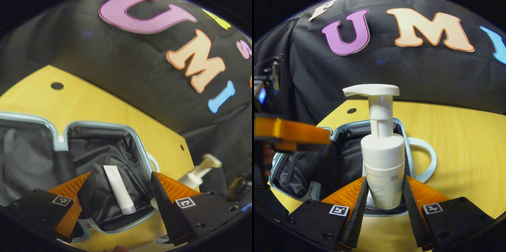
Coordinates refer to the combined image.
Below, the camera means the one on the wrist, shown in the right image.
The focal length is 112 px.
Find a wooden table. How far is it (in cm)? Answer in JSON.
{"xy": [469, 147], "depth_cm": 31.0}
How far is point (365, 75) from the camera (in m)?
0.531
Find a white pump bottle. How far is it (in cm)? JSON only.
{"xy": [383, 157], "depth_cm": 9.5}
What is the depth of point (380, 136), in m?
0.102
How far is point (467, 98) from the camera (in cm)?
43.9
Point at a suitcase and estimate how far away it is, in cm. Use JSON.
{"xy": [357, 125], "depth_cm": 39.2}
